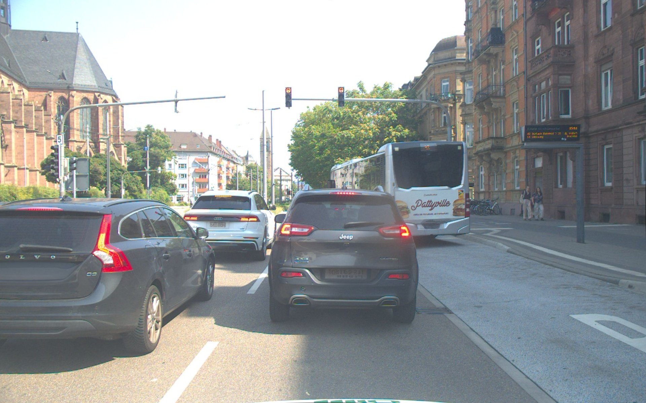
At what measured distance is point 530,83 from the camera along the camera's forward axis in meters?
31.1

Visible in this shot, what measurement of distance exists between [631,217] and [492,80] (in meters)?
21.2

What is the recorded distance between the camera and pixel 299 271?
6140mm

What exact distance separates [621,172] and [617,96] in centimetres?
333

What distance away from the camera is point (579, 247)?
46.9 ft

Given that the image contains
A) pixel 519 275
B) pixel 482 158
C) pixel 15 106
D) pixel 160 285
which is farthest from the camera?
pixel 15 106

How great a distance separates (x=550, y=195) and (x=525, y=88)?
7.77 meters

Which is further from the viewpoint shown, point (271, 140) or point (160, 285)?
point (271, 140)

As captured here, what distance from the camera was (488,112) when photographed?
42598 mm

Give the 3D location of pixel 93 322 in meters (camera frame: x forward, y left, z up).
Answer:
(4.60, 1.99, -1.01)

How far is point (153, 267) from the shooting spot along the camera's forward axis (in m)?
5.19

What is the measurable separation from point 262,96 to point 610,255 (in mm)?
35616

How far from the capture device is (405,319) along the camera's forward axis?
21.1ft

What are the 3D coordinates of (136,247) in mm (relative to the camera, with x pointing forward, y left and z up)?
(5007, 1772, -434)

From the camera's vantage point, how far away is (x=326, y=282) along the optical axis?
6.08m

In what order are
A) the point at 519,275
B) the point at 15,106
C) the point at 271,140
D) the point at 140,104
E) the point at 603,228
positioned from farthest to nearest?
the point at 15,106
the point at 271,140
the point at 140,104
the point at 603,228
the point at 519,275

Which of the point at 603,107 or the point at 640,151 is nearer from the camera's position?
the point at 640,151

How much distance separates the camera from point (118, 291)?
4.78m

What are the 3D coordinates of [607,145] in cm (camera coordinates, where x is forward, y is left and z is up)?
(2594, -1332, 240)

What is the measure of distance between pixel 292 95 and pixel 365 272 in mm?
18064

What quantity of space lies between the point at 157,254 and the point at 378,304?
2.44 meters

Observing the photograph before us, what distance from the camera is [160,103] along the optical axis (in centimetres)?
2314

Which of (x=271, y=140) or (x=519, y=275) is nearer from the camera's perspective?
(x=519, y=275)
